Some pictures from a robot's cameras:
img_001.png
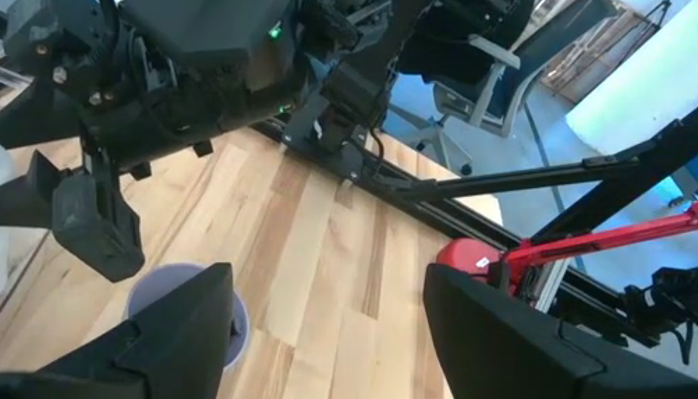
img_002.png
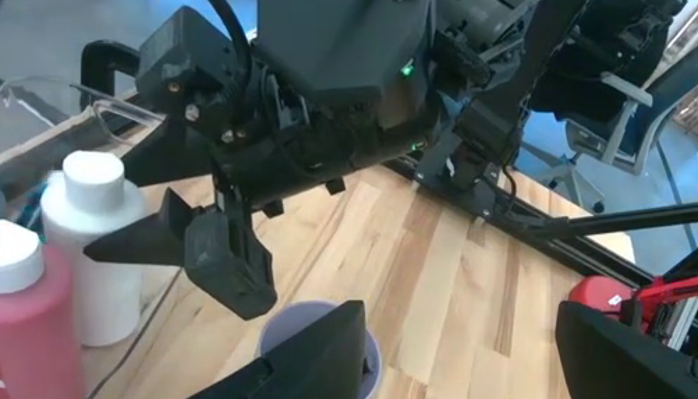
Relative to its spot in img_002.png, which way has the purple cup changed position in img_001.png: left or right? Left.
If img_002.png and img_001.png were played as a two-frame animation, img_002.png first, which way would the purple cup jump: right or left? Left.
